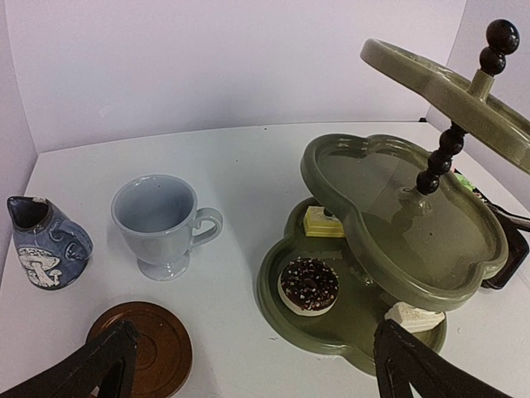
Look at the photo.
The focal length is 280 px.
Q1. Which direction and how far sideways to align the fingertips with the chocolate doughnut at x=309, y=285? Answer in a sentence.
A1. I'd say 5.6 cm to the right.

Q2. I'm aiming for the bluish cup at x=157, y=222: left or right from here? Answer in a sentence.
A2. I'm going with left.

Q3. How far to the left or right of where the gripper is pointing is the dark blue mushroom-patterned jug at x=43, y=242? Reply in plain English.
A3. 22.4 cm to the left to line up with the dark blue mushroom-patterned jug at x=43, y=242.

Q4. Tell me the sideways offset of the brown coaster at x=145, y=348 relative to the end effector. Tell me briefly.
A4. 10.9 cm to the left, more or less.

Q5. Check whether the white cake at x=414, y=317 sits less than 15 cm away from the jaw tips.
A5. No

Q6. Compute the lateral displacement of the yellow cake at x=321, y=221 from the center of the fingertips. Tell me briefly.
A6. Just about 8.5 cm to the right.

Q7. From the tips of the fingers, how far forward along the approach axis is the brown coaster at x=145, y=348? Tell me briefly.
A7. Roughly 8.5 cm ahead of the tips.

